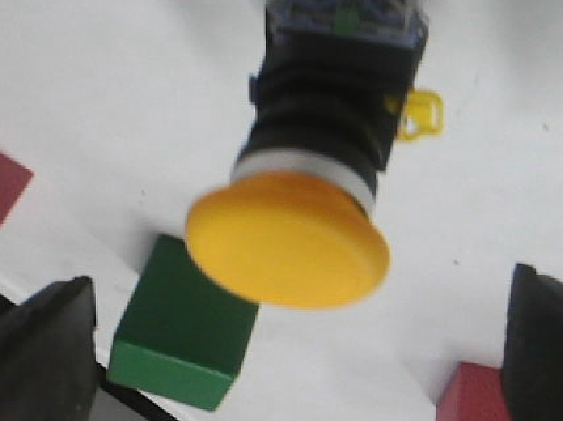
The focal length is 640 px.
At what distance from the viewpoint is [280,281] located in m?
0.11

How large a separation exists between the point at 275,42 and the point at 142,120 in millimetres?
88

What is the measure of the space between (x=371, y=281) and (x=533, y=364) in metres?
0.03

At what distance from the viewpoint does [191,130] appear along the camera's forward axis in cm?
20.6

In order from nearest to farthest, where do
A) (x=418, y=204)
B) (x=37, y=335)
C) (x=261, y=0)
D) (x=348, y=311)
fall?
(x=37, y=335) → (x=261, y=0) → (x=418, y=204) → (x=348, y=311)

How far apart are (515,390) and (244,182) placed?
0.06 m

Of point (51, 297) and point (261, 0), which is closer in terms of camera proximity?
point (51, 297)

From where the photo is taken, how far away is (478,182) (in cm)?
19.5

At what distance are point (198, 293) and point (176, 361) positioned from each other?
0.092ft

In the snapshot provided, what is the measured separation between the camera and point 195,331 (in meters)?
0.25

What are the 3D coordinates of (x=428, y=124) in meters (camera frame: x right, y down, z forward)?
(0.030, -0.017, 0.130)

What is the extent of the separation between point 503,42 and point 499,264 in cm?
10.0

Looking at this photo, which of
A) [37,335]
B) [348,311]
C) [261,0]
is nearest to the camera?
[37,335]

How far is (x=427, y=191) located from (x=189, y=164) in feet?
0.26

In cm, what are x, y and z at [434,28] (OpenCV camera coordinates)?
(3.7, -4.4, 15.2)

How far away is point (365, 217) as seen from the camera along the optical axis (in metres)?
0.11

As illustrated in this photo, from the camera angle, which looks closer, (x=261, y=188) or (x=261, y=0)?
(x=261, y=188)

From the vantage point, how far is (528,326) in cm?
10.7

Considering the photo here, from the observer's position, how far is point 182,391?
0.850 ft

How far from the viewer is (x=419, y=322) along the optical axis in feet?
0.91

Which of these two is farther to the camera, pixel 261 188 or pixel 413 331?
pixel 413 331

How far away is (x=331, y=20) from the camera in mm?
130

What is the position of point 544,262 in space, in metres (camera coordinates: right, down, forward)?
(0.090, 0.018, 0.222)
